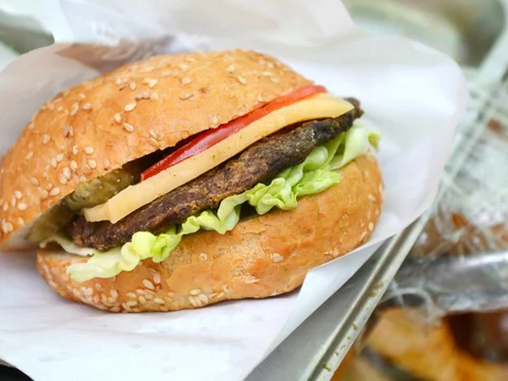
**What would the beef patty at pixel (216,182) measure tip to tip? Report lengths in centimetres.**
~9.3 cm

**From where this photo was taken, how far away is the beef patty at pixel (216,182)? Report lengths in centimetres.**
~26.9 cm

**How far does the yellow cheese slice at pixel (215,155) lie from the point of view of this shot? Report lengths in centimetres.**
~26.9 cm

